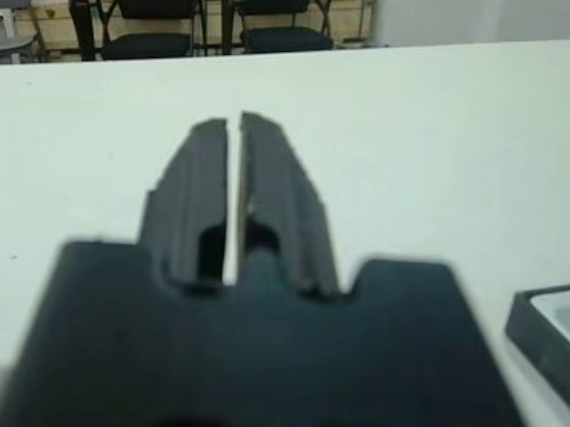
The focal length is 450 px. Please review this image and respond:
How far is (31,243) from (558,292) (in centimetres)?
26.5

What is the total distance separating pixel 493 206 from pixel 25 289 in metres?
0.277

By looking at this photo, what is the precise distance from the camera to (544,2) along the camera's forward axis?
230.7 cm

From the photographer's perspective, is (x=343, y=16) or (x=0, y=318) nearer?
(x=0, y=318)

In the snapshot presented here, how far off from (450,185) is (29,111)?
424mm

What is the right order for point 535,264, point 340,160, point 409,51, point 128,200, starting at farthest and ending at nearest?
point 409,51
point 340,160
point 128,200
point 535,264

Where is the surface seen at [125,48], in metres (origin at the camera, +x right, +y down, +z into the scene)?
(-0.846, -0.877, 2.261)

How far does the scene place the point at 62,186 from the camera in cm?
31.2

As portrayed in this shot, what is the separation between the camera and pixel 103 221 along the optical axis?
275mm

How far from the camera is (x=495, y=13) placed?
2432mm

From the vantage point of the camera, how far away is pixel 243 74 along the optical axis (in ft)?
1.941

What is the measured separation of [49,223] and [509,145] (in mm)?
355

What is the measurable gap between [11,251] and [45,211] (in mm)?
44

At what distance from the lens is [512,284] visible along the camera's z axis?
238 mm

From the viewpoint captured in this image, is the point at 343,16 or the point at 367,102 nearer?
the point at 367,102

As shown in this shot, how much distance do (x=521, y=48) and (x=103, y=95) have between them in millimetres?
630

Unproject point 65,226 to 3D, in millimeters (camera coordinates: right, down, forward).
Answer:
(-136, 9, 270)

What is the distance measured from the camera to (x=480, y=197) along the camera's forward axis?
12.34 inches

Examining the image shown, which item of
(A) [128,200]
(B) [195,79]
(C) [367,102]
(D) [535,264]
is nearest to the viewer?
(D) [535,264]

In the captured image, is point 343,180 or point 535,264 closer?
point 535,264

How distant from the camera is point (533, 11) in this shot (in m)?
2.348

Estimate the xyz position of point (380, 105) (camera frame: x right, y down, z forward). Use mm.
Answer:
(99, -114, 480)

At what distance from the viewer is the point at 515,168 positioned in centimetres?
35.2
